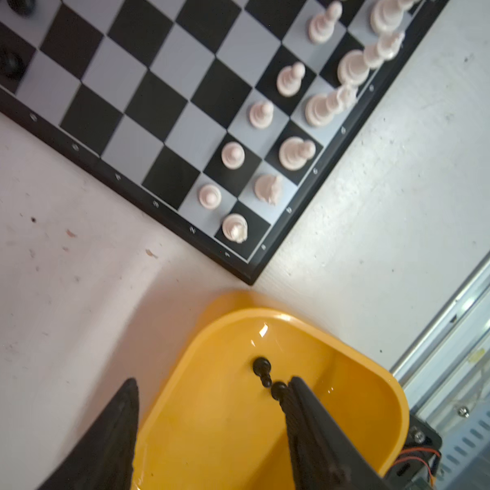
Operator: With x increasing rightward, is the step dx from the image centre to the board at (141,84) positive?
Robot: no
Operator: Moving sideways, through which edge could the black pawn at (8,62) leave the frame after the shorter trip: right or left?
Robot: left
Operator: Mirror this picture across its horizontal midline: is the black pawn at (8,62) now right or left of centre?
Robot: left
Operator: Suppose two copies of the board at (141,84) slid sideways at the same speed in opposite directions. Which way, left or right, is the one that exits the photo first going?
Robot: left
